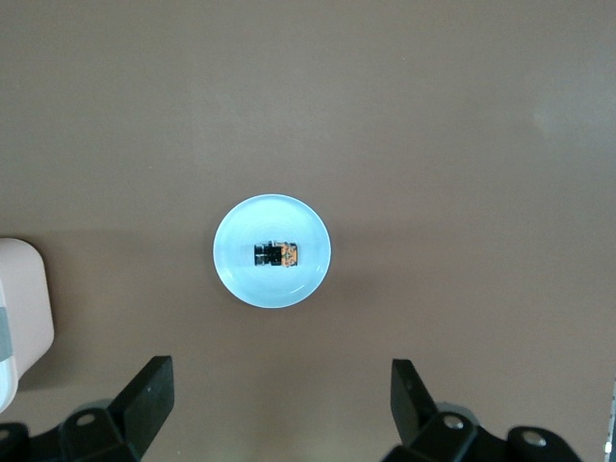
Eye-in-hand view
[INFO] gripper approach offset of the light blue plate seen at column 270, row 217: 43.7 centimetres
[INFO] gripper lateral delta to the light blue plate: left by 4.8 centimetres
